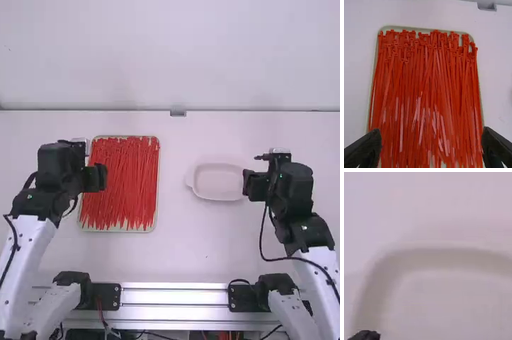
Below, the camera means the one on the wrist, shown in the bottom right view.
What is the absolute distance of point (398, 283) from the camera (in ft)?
1.22

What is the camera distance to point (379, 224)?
1.398ft

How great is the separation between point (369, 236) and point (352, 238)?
2.2cm

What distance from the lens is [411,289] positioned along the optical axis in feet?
1.21

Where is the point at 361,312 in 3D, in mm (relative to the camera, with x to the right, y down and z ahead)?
(-64, 55, 339)

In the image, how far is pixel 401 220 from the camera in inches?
16.51

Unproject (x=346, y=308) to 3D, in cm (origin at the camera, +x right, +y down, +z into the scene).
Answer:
(-7.7, 5.0, 33.5)

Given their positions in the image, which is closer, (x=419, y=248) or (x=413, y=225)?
(x=419, y=248)

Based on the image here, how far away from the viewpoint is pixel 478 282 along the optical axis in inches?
13.71

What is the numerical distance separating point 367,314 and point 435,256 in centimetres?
8.9

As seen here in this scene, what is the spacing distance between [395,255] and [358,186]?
0.516ft

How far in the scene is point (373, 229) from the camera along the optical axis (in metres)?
0.42

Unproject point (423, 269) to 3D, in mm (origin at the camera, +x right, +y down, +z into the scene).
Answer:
(-4, 15, 369)

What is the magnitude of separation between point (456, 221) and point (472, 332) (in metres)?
0.14

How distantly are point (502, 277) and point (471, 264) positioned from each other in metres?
0.04

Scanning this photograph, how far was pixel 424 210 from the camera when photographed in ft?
1.37

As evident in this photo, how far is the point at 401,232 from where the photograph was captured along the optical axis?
411mm

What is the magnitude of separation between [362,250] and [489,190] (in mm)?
174

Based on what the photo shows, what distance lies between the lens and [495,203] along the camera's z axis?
39.2 centimetres
